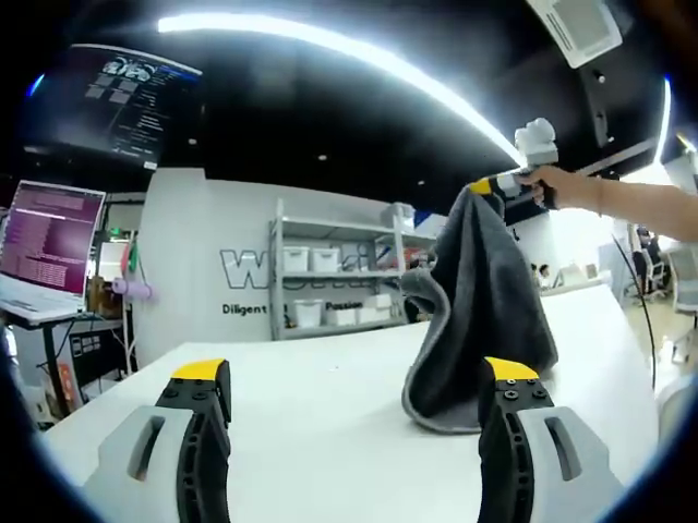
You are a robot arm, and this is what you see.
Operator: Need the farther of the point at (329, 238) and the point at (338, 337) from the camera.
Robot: The point at (329, 238).
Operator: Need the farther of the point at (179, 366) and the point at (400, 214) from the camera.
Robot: The point at (400, 214).
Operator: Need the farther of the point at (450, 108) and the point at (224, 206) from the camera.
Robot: The point at (224, 206).
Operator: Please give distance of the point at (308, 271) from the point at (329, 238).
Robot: Approx. 0.92 meters.
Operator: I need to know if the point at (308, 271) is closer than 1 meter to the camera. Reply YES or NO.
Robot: NO.
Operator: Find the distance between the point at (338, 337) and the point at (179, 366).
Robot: Approx. 0.76 meters.
